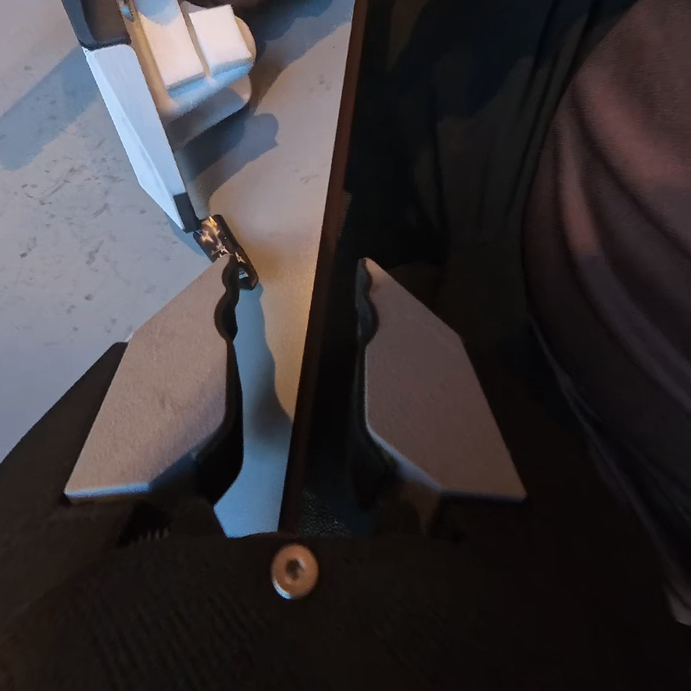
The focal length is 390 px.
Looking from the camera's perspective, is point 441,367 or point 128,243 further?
point 128,243

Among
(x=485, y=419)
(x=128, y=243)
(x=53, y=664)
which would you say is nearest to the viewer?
(x=53, y=664)

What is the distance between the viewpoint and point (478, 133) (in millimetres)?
257

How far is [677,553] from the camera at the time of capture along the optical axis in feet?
0.69

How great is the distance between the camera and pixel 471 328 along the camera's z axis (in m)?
0.24

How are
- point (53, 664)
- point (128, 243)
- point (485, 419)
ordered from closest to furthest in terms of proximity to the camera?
point (53, 664)
point (485, 419)
point (128, 243)

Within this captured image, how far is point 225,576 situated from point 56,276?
6.85 inches

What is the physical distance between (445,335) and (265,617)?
0.228 ft

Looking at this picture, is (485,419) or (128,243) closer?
(485,419)

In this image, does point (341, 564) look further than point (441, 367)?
No

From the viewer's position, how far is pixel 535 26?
256mm

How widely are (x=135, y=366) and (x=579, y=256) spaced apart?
19.2 centimetres

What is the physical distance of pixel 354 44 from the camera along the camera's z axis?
17.3cm

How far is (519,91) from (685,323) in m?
0.18

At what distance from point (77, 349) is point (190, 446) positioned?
4.90 inches

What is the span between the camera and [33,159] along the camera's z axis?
0.583ft

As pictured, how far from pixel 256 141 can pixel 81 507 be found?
158 mm

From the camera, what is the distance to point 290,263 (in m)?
0.15

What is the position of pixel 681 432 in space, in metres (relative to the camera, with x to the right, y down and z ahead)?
(0.129, 0.032, 0.176)

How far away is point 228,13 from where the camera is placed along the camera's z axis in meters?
0.12

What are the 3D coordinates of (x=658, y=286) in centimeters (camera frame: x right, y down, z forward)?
(11.6, -2.4, 16.2)

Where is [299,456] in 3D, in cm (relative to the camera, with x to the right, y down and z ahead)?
(-1.8, 3.8, 14.5)

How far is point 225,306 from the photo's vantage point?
4.00 inches
